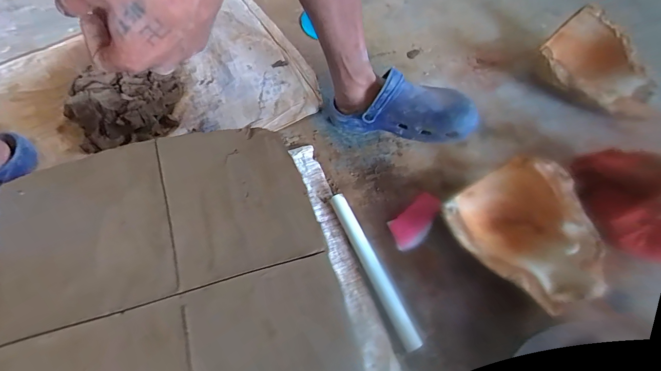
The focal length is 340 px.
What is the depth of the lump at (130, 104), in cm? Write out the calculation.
Edges: (66, 100), (180, 100)
True span ≈ 21.7 cm
Apparent span = 180 − 66 = 114 px
Depth = focal length × true span / apparent span = 340 × 21.7 / 114 = 64.7 cm
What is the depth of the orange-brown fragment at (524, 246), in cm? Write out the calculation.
Edges: (507, 161), (592, 299)
True span ≈ 25.8 cm
Apparent span = √((592 − 507)² + (299 − 161)²) = 162 px
Depth = focal length × true span / apparent span = 340 × 25.8 / 162 = 54.1 cm
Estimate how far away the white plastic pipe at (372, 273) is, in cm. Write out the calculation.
Edges: (335, 194), (416, 349)
True span ≈ 28.7 cm
Apparent span = √((416 − 335)² + (349 − 194)²) = 175 px
Depth = focal length × true span / apparent span = 340 × 28.7 / 175 = 55.8 cm
